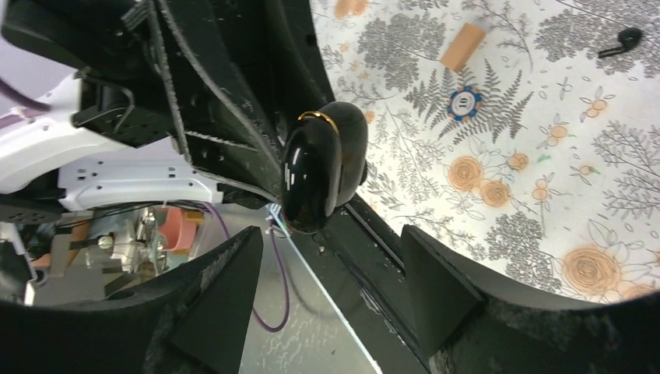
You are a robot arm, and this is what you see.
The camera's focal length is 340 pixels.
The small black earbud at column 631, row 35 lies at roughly 28 centimetres from the camera.
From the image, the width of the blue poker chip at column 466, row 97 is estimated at 3 centimetres.
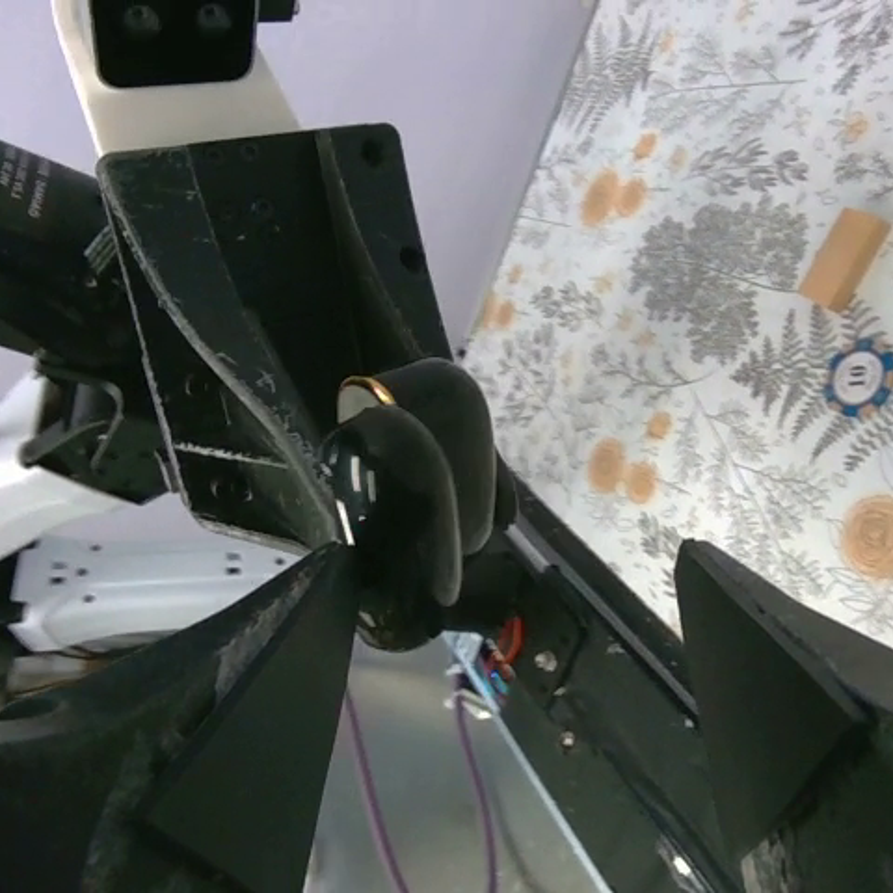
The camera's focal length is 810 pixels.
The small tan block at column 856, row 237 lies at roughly 41 centimetres from the camera.
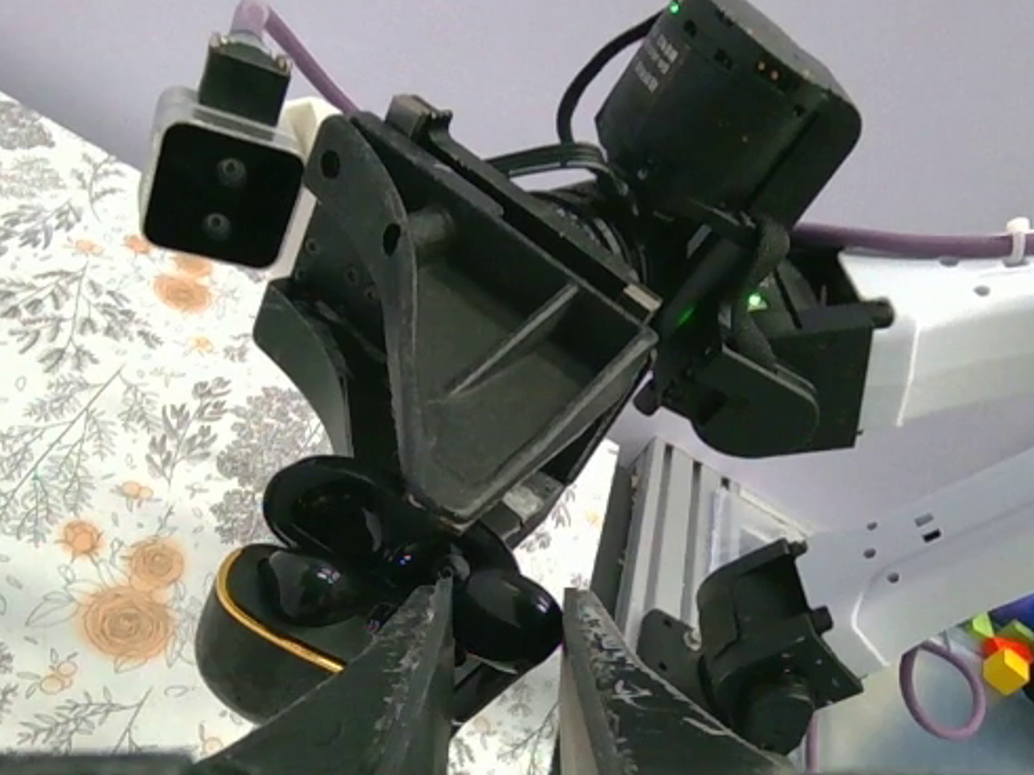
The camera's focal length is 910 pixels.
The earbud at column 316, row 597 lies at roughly 16 centimetres from the camera.
